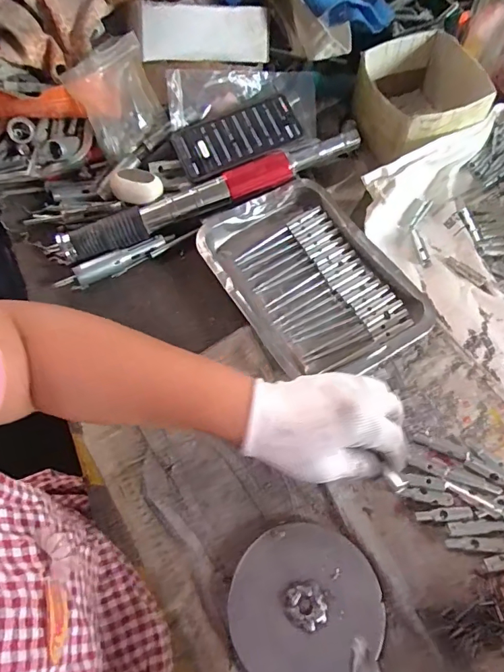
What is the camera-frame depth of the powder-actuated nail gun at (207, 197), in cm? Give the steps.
Opposite edges: (55, 256), (360, 136)
True size parallel to the image plane ≈ 40.5 cm
Apparent size = √((360 − 55)² + (256 − 136)²) = 328 px
Focal length ≈ 440 px
Depth = focal length × true size / apparent size = 440 × 40.5 / 328 = 54.3 cm
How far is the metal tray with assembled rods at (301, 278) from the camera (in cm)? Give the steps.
Opposite edges: (253, 198), (374, 371)
True size parallel to the image plane ≈ 24.5 cm
Apparent size = √((374 − 253)² + (371 − 198)²) = 211 px
Depth = focal length × true size / apparent size = 440 × 24.5 / 211 = 51.1 cm
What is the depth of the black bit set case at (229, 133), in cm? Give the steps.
Opposite edges: (179, 160), (293, 111)
True size parallel to the image plane ≈ 15.8 cm
Apparent size = √((293 − 179)² + (160 − 111)²) = 124 px
Depth = focal length × true size / apparent size = 440 × 15.8 / 124 = 56.1 cm
